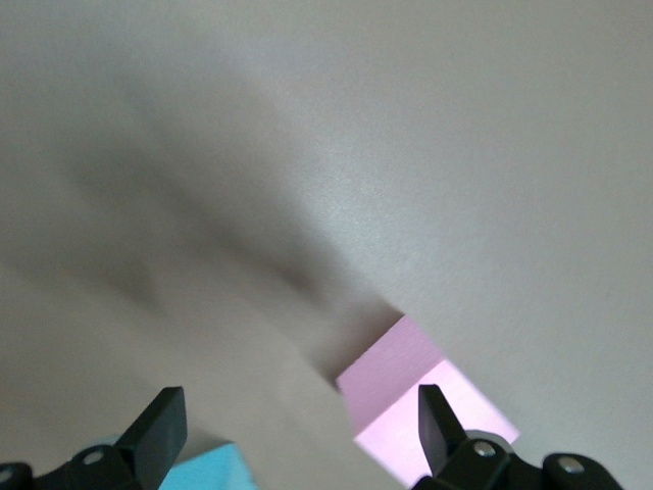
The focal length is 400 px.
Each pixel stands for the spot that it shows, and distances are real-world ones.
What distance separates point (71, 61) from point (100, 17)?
0.026m

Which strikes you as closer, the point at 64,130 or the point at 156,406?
the point at 156,406

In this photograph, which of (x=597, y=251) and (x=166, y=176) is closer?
(x=166, y=176)

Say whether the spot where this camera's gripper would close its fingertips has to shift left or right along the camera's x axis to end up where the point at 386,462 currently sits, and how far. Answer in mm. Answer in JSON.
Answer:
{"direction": "right", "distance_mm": 39}

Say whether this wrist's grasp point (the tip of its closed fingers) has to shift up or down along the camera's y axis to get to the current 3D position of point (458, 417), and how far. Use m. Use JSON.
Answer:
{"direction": "down", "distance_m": 0.024}

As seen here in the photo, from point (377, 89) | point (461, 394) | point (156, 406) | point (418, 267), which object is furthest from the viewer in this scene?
point (418, 267)

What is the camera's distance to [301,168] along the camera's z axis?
218 millimetres

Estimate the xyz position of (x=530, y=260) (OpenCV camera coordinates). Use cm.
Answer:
(12.6, 0.9, 24.6)

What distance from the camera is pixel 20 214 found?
0.668 feet

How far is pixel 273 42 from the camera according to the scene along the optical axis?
0.204m

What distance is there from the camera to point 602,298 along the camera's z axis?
10.13 inches

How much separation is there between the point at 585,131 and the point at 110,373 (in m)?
0.314

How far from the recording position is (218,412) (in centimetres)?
23.8

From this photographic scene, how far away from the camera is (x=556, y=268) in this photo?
24.9 cm

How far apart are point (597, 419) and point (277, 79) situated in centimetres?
30.8

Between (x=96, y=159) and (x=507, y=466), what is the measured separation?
221 millimetres

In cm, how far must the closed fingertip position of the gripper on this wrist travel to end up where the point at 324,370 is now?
8.0

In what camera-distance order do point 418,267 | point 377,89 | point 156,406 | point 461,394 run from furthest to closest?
point 418,267 → point 377,89 → point 461,394 → point 156,406

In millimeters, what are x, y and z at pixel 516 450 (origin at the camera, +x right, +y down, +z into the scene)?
(130, 141, 271)

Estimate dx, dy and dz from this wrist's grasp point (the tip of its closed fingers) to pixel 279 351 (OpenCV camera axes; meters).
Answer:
(-0.019, 0.003, 0.072)

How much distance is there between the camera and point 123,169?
0.676 ft

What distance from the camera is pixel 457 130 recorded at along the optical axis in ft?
0.738

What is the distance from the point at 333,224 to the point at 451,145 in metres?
0.082

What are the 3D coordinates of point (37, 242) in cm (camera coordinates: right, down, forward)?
(-15.5, -0.2, 20.7)

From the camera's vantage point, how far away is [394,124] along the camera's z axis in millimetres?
220

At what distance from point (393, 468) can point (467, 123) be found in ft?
0.621

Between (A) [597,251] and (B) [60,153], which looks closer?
(B) [60,153]
